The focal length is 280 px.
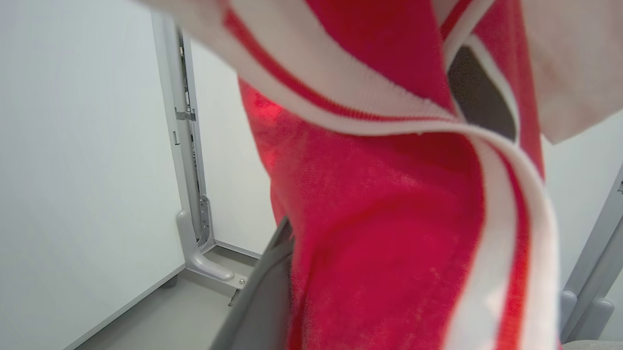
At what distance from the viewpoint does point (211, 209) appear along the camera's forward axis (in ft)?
2.860

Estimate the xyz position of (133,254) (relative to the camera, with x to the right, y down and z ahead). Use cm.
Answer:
(-40.6, 18.2, 64.2)

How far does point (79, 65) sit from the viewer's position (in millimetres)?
494

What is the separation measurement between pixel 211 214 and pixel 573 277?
90.6cm

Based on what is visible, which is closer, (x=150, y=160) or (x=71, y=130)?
(x=71, y=130)

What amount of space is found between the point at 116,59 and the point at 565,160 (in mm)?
860

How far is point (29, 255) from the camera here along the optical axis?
463 millimetres

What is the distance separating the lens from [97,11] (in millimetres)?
501

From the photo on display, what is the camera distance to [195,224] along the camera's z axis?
0.853 metres

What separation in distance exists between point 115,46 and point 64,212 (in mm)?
322

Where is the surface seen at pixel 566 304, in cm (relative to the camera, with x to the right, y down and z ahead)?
(50.9, 25.9, 51.6)

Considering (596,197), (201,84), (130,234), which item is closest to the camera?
(596,197)

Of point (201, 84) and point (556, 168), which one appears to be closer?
point (556, 168)

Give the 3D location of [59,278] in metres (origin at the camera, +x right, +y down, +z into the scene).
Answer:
(-0.464, 0.190, 0.508)

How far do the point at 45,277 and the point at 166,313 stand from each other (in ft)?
1.041

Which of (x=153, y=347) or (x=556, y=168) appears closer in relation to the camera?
(x=556, y=168)

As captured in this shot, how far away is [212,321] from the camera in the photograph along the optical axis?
2.327 ft

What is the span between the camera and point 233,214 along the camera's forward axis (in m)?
0.844

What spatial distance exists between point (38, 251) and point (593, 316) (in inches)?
40.77

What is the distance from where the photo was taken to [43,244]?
0.480 metres

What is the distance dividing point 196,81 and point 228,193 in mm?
315

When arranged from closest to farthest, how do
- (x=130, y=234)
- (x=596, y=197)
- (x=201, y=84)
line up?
(x=596, y=197) < (x=130, y=234) < (x=201, y=84)

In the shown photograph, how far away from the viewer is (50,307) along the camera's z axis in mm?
500
